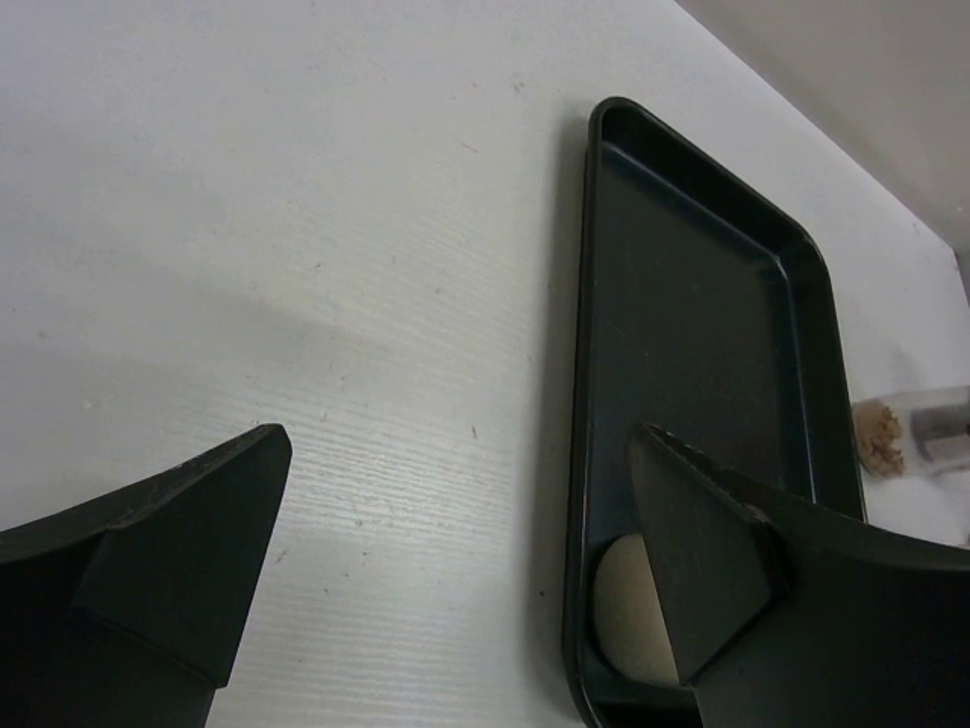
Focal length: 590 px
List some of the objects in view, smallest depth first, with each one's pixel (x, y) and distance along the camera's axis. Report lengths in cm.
1. beige round object: [631, 631]; 24.1 cm
2. black tray: [708, 317]; 37.7 cm
3. clear plastic bottle: [913, 433]; 43.5 cm

